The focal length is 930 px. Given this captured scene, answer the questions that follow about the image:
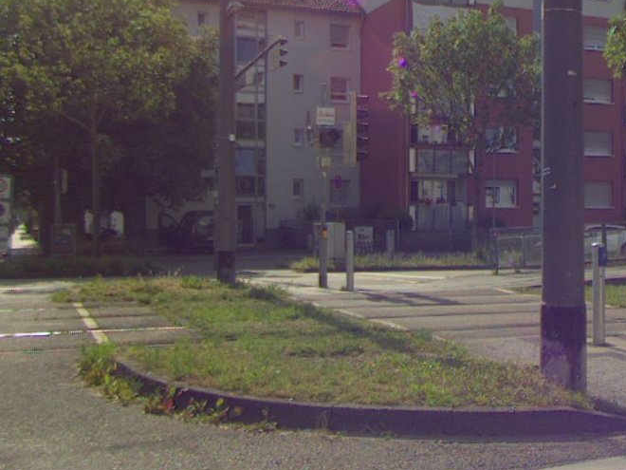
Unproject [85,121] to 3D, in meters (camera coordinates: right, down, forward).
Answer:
(-7.77, -3.88, 34.69)

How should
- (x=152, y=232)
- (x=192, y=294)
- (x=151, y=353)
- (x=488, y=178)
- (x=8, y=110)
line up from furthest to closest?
(x=152, y=232), (x=488, y=178), (x=8, y=110), (x=192, y=294), (x=151, y=353)

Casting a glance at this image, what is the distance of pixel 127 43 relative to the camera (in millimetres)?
33928

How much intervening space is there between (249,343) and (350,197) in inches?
1547

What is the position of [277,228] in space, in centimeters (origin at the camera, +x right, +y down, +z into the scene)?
(-153, -33, 4575)

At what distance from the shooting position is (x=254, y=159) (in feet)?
166

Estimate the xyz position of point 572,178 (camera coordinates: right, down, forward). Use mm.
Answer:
(1898, -396, 6628)

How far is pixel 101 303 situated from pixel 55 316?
1607mm

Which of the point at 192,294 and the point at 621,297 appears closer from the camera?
the point at 621,297

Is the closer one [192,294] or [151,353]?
[151,353]

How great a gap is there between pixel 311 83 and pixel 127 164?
40.9 feet

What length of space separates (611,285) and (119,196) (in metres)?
25.7

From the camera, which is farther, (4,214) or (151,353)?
(4,214)

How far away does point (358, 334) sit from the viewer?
34.1 feet

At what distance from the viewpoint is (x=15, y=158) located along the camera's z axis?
113 ft

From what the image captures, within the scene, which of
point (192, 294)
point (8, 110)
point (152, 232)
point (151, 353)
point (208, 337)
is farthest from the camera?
point (152, 232)

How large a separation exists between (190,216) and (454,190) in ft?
42.8

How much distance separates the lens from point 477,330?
34.3 ft

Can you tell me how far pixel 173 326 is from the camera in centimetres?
1141

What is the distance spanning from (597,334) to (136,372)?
180 inches

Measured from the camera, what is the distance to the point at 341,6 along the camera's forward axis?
48.5 metres

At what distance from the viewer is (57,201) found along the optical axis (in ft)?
120

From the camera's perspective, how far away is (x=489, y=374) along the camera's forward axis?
758cm
